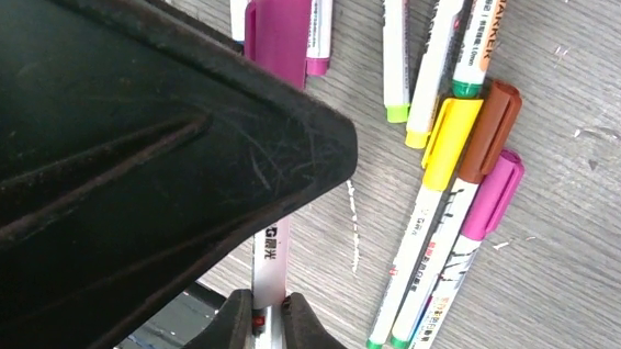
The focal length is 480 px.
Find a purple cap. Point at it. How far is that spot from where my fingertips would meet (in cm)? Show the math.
Where the fingertips would meet: at (265, 300), depth: about 14.9 cm
Purple cap: at (501, 181), depth: about 20.0 cm
Forward = object depth - fingertip depth = 20.0 - 14.9 = 5.1 cm
Right of the fingertips: about 9.9 cm
Down from the fingertips: about -4.4 cm
Distance = sqrt(forward^2 + right^2 + down^2) = sqrt(5.1^2 + 9.9^2 + (-4.4)^2) = 12.0 cm
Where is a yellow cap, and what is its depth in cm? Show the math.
Pixel: (456, 116)
Opposite edges: (427, 186), (464, 98)
Apparent span = sqrt((464 - 427)^2 + (186 - 98)^2) = 95 px
Real span: about 4.0 cm
Depth = focal length * real span / apparent span = 480 * 4.0 / 95 = 20.2 cm
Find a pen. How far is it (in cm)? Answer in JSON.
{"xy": [495, 121], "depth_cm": 19.0}
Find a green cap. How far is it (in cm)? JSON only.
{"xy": [398, 111], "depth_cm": 20.2}
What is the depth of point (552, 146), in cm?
19.7
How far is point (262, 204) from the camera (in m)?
0.088
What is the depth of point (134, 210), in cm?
7.6
